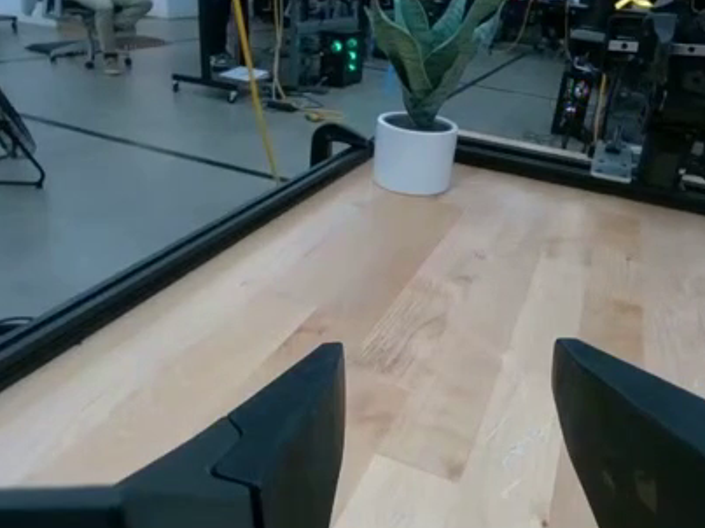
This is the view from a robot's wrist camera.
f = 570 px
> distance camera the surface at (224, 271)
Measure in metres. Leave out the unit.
0.484
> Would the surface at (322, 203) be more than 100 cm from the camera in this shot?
no
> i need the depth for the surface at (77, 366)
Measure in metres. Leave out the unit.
0.366
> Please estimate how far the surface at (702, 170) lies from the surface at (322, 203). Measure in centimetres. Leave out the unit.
48.0
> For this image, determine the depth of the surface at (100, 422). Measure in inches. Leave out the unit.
12.7
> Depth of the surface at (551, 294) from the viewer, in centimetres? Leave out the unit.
47.5
